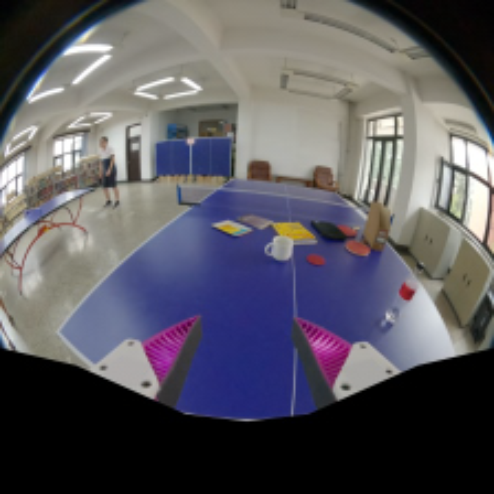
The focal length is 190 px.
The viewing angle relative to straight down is 61°.
